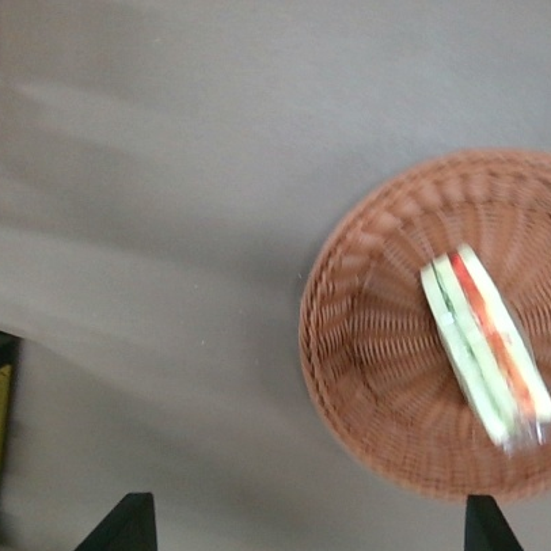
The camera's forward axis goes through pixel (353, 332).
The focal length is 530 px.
**Question:** Give the sandwich's location relative to the fingertip point as (x, y, z) in mm; axes follow the camera with x right, y down, z forward.
**Answer:** (107, -42, 215)

